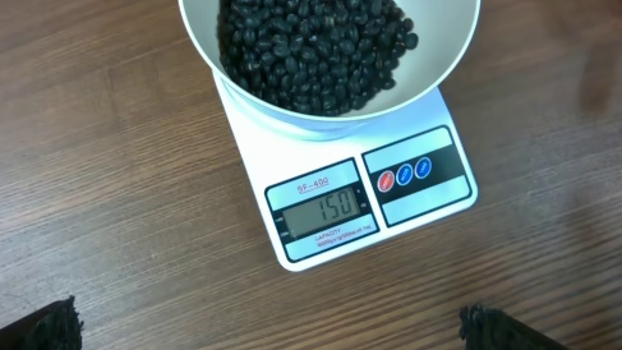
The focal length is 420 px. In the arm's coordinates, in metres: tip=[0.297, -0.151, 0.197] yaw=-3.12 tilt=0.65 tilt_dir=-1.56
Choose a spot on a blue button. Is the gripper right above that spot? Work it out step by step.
Blue button: at (424, 165)
Going straight down, the gripper lands at: (279, 283)
Error right in the image ≈ 0.103 m
Error up in the image ≈ 0.083 m
Image right, in the arm's axes = (cos(yaw), sin(yaw)) = (cos(-3.12), sin(-3.12)) = (-1.000, -0.022)
Image up, in the arm's axes = (-sin(yaw), cos(yaw)) = (0.022, -1.000)
Move = error right × image right + error up × image up = 0.103 × (-1.000, -0.022) + 0.083 × (0.022, -1.000) = (-0.101, -0.085) m
New position = tip + move = (0.297, -0.151) + (-0.101, -0.085) = (0.196, -0.236) m
Length of the move = √((-0.101)² + (-0.085)²) = 0.132 m
Lined up (within 0.02 m)? 0.132 ≥ 0.02, so no
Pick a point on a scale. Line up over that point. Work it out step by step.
Scale: at (350, 189)
Going straight down, the gripper lands at: (279, 283)
Error right in the image ≈ 0.049 m
Error up in the image ≈ 0.065 m
Image right, in the arm's axes = (cos(yaw), sin(yaw)) = (cos(-3.12), sin(-3.12)) = (-1.000, -0.022)
Image up, in the arm's axes = (-sin(yaw), cos(yaw)) = (0.022, -1.000)
Move = error right × image right + error up × image up = 0.049 × (-1.000, -0.022) + 0.065 × (0.022, -1.000) = (-0.048, -0.066) m
New position = tip + move = (0.297, -0.151) + (-0.048, -0.066) = (0.249, -0.217) m
Length of the move = √((-0.048)² + (-0.066)²) = 0.082 m
Already lined up (within 0.02 m)? 0.082 ≥ 0.02, so no
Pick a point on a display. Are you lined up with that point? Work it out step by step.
Display: at (308, 217)
Going straight down, the gripper lands at: (279, 283)
Error right in the image ≈ 0.020 m
Error up in the image ≈ 0.046 m
Image right, in the arm's axes = (cos(yaw), sin(yaw)) = (cos(-3.12), sin(-3.12)) = (-1.000, -0.022)
Image up, in the arm's axes = (-sin(yaw), cos(yaw)) = (0.022, -1.000)
Move = error right × image right + error up × image up = 0.020 × (-1.000, -0.022) + 0.046 × (0.022, -1.000) = (-0.019, -0.046) m
New position = tip + move = (0.297, -0.151) + (-0.019, -0.046) = (0.278, -0.197) m
Length of the move = √((-0.019)² + (-0.046)²) = 0.050 m
Lined up (within 0.02 m)? 0.050 ≥ 0.02, so no
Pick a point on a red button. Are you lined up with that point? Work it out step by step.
Red button: at (387, 178)
Going straight down, the gripper lands at: (279, 283)
Error right in the image ≈ 0.076 m
Error up in the image ≈ 0.073 m
Image right, in the arm's axes = (cos(yaw), sin(yaw)) = (cos(-3.12), sin(-3.12)) = (-1.000, -0.022)
Image up, in the arm's axes = (-sin(yaw), cos(yaw)) = (0.022, -1.000)
Move = error right × image right + error up × image up = 0.076 × (-1.000, -0.022) + 0.073 × (0.022, -1.000) = (-0.074, -0.075) m
New position = tip + move = (0.297, -0.151) + (-0.074, -0.075) = (0.223, -0.226) m
Length of the move = √((-0.074)² + (-0.075)²) = 0.105 m
Lined up (within 0.02 m)? 0.105 ≥ 0.02, so no
